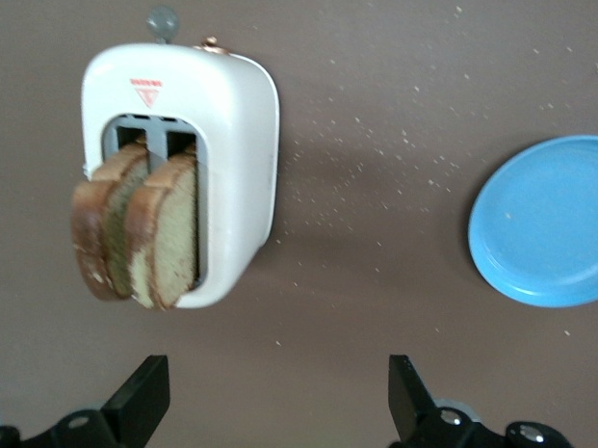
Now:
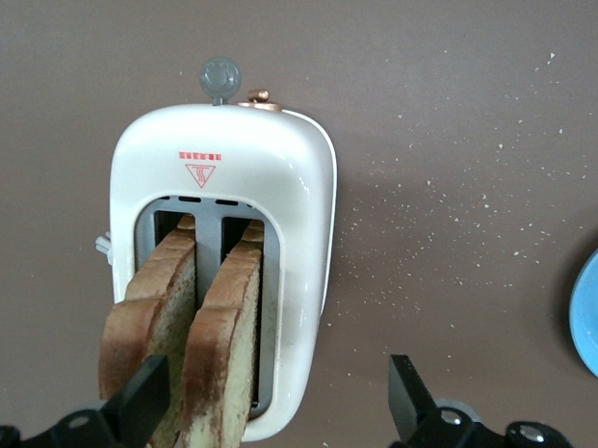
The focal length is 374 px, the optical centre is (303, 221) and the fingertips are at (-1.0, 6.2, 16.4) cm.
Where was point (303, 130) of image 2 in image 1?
[229, 65]
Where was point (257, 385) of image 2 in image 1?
[198, 265]
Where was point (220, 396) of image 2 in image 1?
[150, 240]
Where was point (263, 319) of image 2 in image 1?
[200, 212]
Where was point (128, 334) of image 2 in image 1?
[89, 199]
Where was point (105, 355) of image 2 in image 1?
[75, 212]
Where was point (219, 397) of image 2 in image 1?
[149, 241]
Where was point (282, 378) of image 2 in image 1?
[215, 256]
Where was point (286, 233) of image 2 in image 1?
[212, 142]
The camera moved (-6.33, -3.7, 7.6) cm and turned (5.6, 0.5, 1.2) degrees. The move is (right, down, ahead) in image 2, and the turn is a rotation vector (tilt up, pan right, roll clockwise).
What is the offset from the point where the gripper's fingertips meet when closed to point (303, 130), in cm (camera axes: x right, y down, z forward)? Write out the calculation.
In image 1: (229, 65)
Lens distortion: small
Without the rotation = (229, 65) rotated by (-5.6, -0.5, -1.2) degrees = (225, 108)
Shift in x = 225 - 303 = -78 px
Pixels from centre = 225 - 303 = -78 px
Depth = (focal length · move right - pixels from centre · move ahead) / shift = (374 · (-6.33) - (-78) · 7.6) / (-78) = (-2367.42 - (-592.8)) / (-78) = -1774.62 / (-78) = 22.8 cm
Right of the camera = (x - centre x) · depth / focal length = (303 - 303) · 22.8 / 374 = 0.0 cm
Down from the camera = (y - centre y) · depth / focal length = (130 - 221) · 22.8 / 374 = -5.5 cm
Offset = (right, down, depth) - fingertips = (0.0, -5.5, 22.8) - (-1.0, 6.2, 16.4) = (1.0, -11.7, 6.4) cm
Between the fingers? no
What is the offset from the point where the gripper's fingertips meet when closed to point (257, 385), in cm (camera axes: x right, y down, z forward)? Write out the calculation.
In image 1: (198, 265)
Lens distortion: small
Without the rotation = (198, 265) rotated by (-5.6, -0.5, -1.2) degrees = (194, 305)
Shift in y = 305 - 385 = -80 px
Pixels from centre = 305 - 221 = 84 px
Depth = (focal length · move down - pixels from centre · move ahead) / shift = (374 · (-3.7) - 84 · 7.6) / (-80) = (-1383.8 - 638.4) / (-80) = -2022.2 / (-80) = 25.3 cm
Right of the camera = (x - centre x) · depth / focal length = (257 - 303) · 25.3 / 374 = -3.1 cm
Down from the camera = (y - centre y) · depth / focal length = (385 - 221) · 25.3 / 374 = 11.1 cm
Offset = (right, down, depth) - fingertips = (-3.1, 11.1, 25.3) - (-1.0, 6.2, 16.4) = (-2.1, 4.9, 8.9) cm
Between the fingers? no
